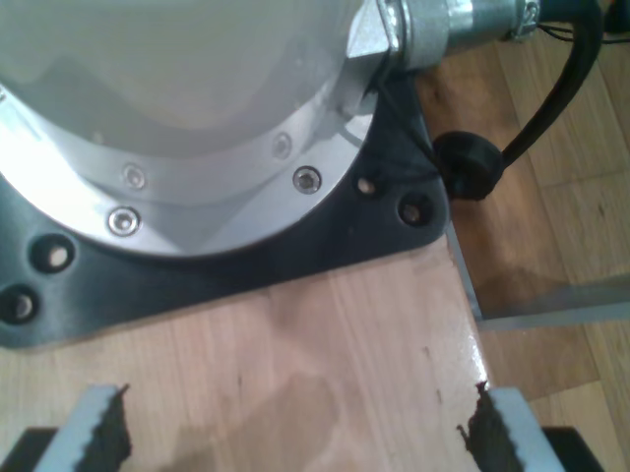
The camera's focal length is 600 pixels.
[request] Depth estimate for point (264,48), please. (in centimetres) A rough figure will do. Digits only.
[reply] 11
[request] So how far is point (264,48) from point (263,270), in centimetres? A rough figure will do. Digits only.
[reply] 9
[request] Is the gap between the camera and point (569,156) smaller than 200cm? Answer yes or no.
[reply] yes
